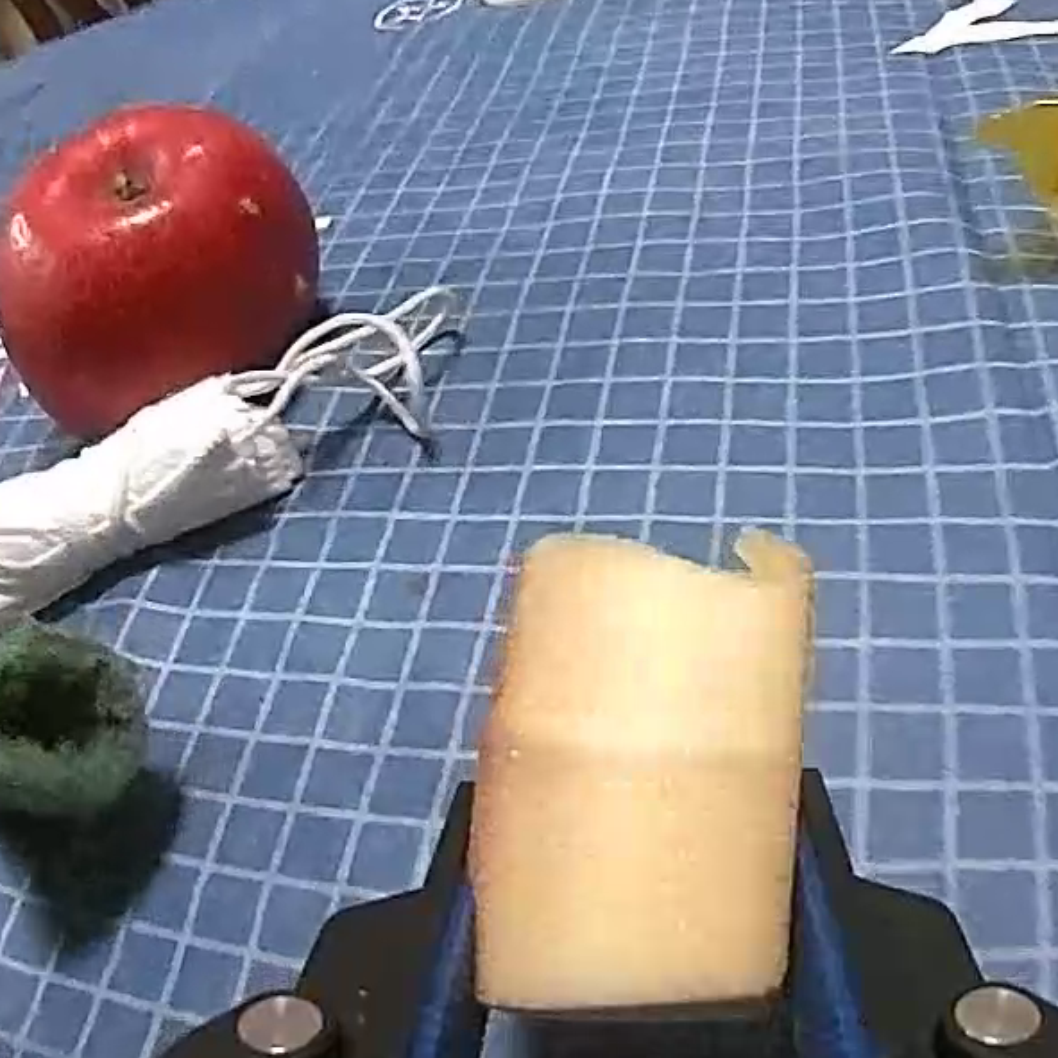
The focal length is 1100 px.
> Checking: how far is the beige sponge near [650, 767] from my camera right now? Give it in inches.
4.6 inches.
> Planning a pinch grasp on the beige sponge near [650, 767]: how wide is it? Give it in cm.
3.6 centimetres.
